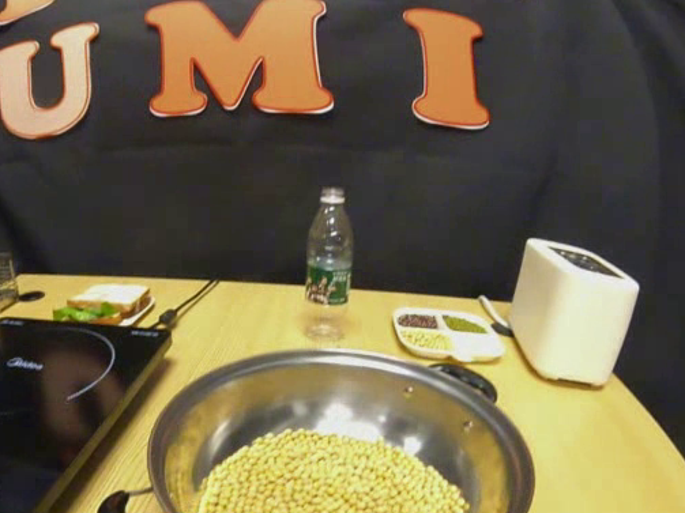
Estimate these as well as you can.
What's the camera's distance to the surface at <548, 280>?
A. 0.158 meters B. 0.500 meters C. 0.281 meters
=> B.
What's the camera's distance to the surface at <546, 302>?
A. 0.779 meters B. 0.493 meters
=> B.
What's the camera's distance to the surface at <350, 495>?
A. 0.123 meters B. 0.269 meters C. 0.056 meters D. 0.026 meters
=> B.
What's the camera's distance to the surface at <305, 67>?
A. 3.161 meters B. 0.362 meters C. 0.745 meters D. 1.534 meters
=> C.
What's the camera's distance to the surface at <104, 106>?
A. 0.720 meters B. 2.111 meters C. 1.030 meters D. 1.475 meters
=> A.
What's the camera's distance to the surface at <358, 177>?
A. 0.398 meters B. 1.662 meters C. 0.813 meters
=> C.
